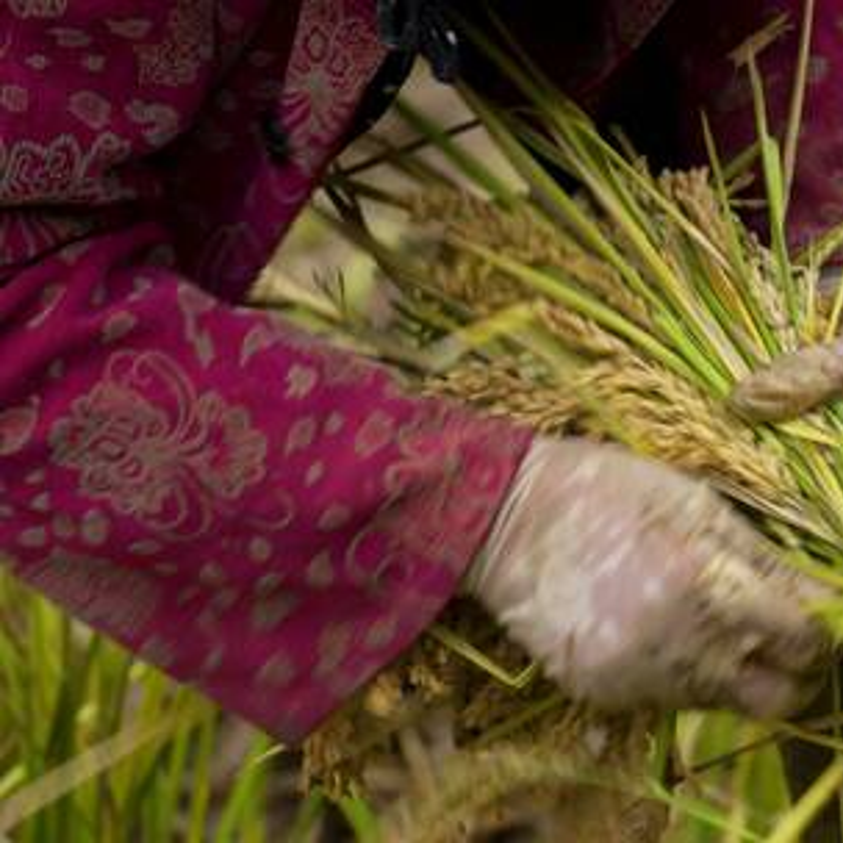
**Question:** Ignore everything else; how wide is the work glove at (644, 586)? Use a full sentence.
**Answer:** The estimated width of the work glove at (644, 586) is 0.3 ft.

